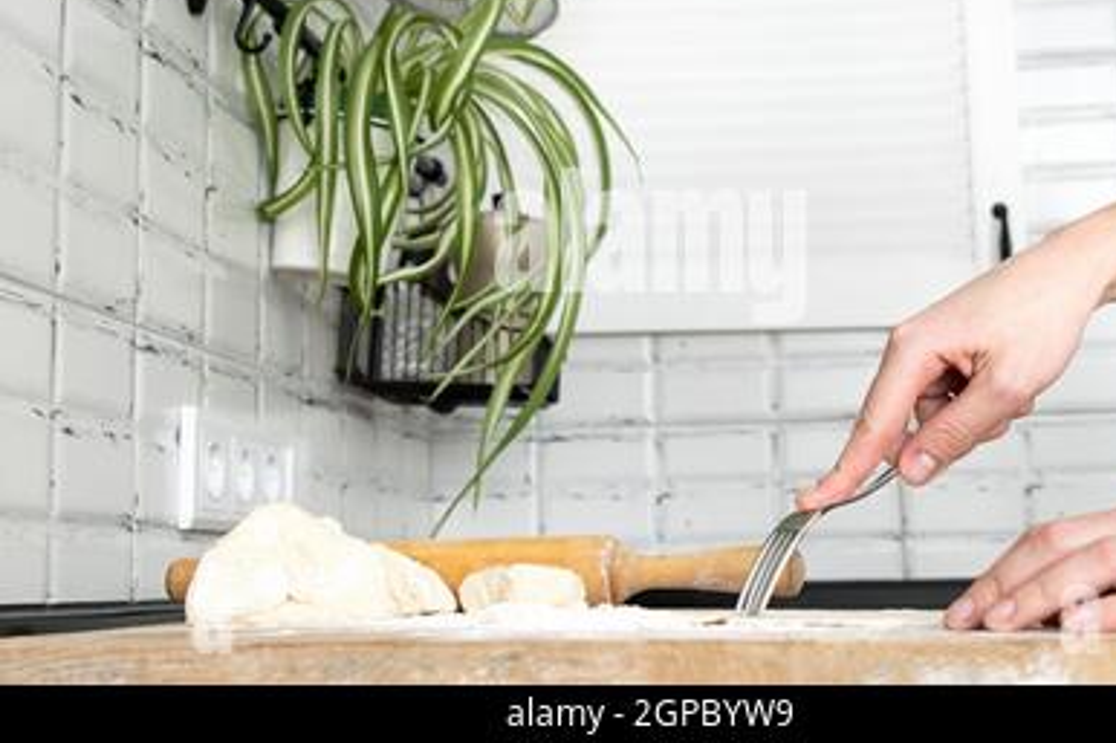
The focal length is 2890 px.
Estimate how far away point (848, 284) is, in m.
2.71
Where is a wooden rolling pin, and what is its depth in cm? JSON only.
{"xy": [579, 556], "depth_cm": 181.4}
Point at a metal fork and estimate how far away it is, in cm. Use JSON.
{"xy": [787, 547], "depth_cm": 171.0}
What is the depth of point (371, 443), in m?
2.54
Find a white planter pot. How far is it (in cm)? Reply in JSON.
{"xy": [305, 229], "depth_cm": 221.8}
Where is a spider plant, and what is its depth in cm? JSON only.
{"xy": [484, 163], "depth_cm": 219.3}
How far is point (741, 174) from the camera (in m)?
2.74
